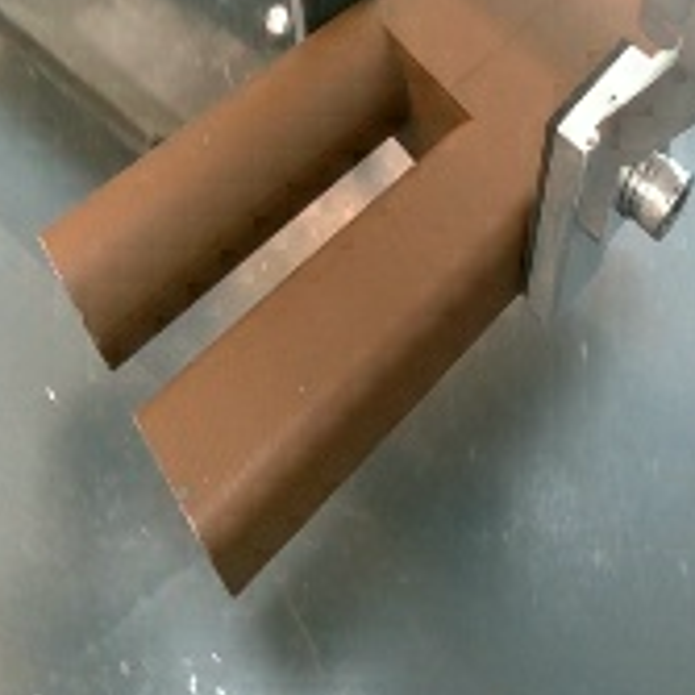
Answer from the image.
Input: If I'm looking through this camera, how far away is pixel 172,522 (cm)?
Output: 18.1 cm
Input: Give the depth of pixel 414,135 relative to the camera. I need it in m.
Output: 0.156 m
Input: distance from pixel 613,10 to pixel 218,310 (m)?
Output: 0.130 m
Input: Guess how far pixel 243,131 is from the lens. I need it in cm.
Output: 13.6 cm
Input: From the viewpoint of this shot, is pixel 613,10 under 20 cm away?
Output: yes
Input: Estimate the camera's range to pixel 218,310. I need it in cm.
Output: 20.6 cm
